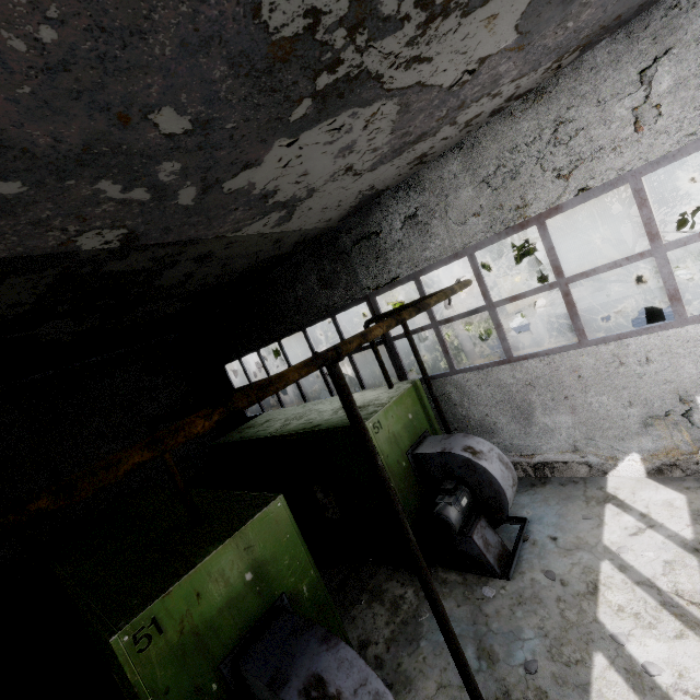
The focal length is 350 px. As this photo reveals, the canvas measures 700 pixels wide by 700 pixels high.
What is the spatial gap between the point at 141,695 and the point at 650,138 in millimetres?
8759

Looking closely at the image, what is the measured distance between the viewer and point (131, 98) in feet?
8.72

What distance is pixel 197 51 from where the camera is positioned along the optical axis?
2506mm

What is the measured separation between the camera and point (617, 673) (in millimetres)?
3852

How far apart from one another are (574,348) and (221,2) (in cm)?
680

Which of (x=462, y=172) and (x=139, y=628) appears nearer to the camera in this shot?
(x=139, y=628)

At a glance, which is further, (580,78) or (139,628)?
(580,78)

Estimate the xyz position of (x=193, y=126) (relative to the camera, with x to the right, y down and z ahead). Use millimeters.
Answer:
(-1439, -2051, 3209)

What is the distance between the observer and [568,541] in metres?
5.70

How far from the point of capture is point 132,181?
3613mm

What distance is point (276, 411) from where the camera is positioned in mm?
10648

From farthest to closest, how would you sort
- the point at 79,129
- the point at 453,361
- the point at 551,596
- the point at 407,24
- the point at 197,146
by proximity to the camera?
the point at 453,361, the point at 551,596, the point at 197,146, the point at 407,24, the point at 79,129

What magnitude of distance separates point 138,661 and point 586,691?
461 centimetres

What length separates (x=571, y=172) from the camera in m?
5.58

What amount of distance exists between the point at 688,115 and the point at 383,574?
861 centimetres

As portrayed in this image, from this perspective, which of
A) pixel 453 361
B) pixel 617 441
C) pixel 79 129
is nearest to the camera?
pixel 79 129

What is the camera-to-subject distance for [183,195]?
168 inches

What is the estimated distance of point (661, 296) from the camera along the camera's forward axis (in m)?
16.5

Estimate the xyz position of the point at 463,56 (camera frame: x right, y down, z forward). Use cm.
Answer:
(126, -327, 389)

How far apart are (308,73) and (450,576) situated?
7293mm

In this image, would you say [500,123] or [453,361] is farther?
[453,361]

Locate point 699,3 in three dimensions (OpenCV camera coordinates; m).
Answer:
(4.32, -4.28, 4.33)

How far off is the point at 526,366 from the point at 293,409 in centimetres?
599
